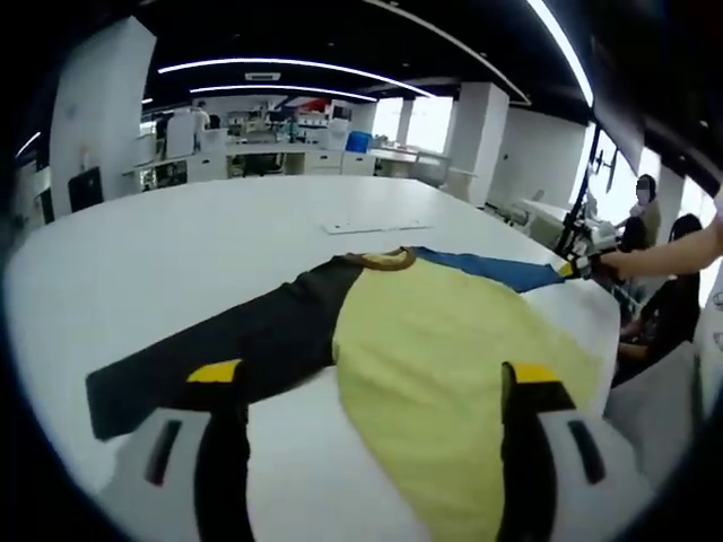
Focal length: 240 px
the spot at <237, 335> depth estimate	0.23 metres
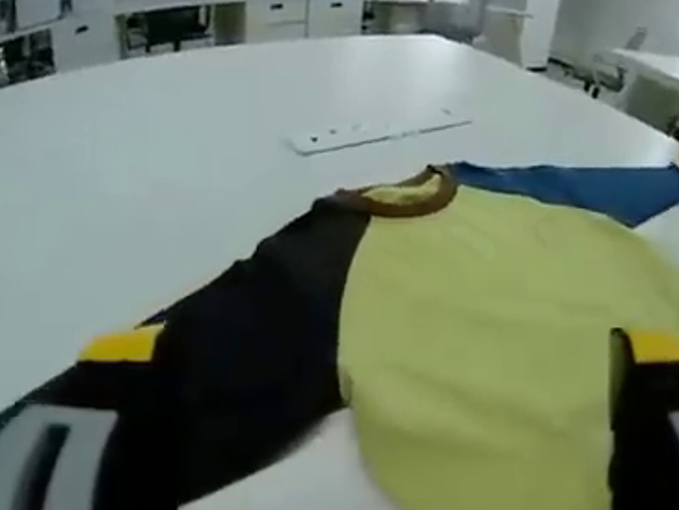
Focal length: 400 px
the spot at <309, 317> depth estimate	0.27 metres
